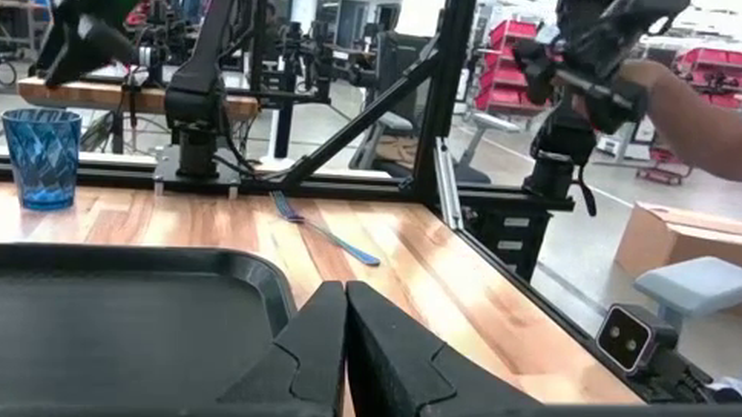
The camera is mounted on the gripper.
In the direction the gripper is pointing, how far off is the tray at [40, 321]?
A) 25.3cm
B) 44.6cm
A)
How far left or right should I steer the arm to line up with the tray at [40, 321]?
A) left by 22.6cm
B) right by 22.6cm
A)
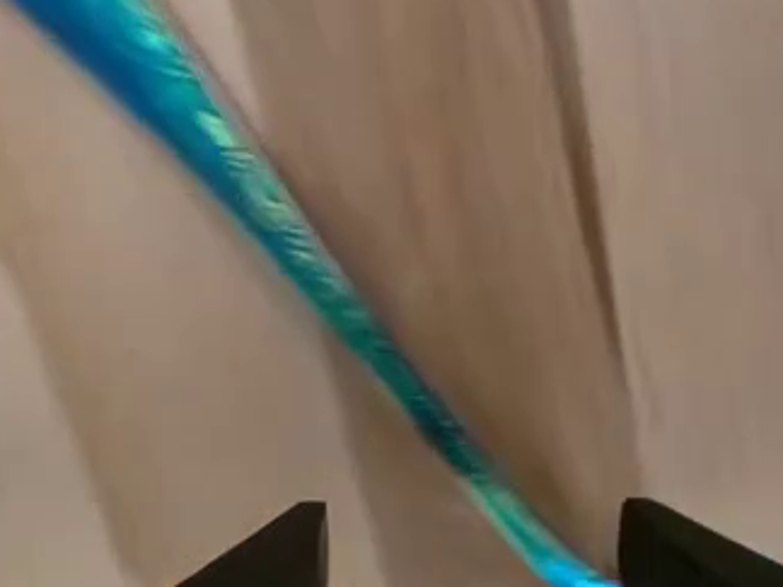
In the direction the gripper is pointing, how far off is the teal-handled fork at [346, 315]? Answer in cm.
2.3cm.
How far left or right should I steer the arm to line up with the teal-handled fork at [346, 315]? Answer in cm.
Left by 2.0cm.
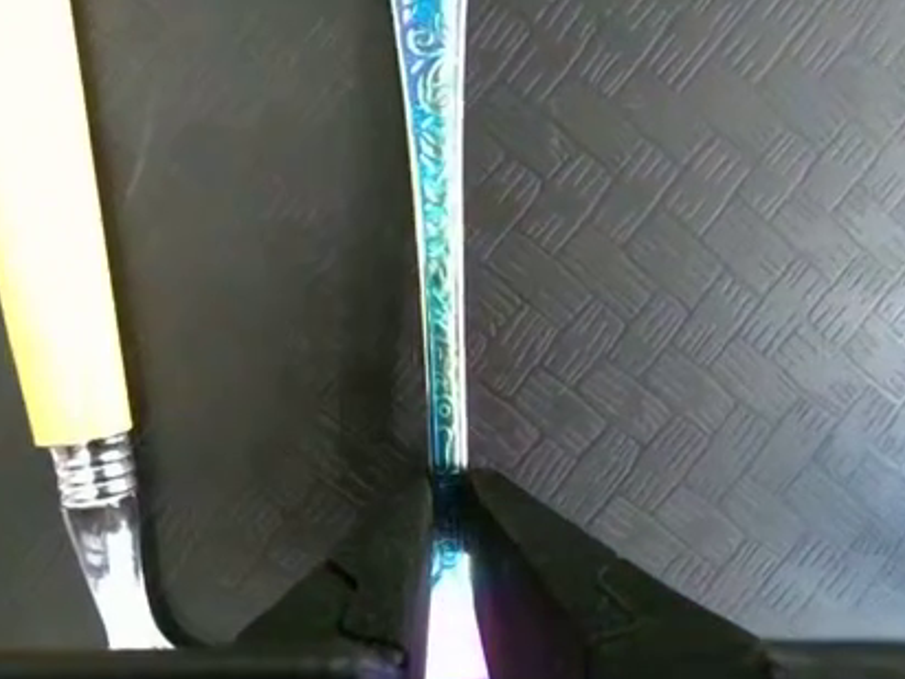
In the direction the gripper is pointing, how far off is the fork at [431, 245]? Answer in cm.
0.7cm.
How far left or right should I steer the arm to line up with the orange-handled spoon at [31, 218]?
A) left by 5.7cm
B) right by 5.7cm
A)
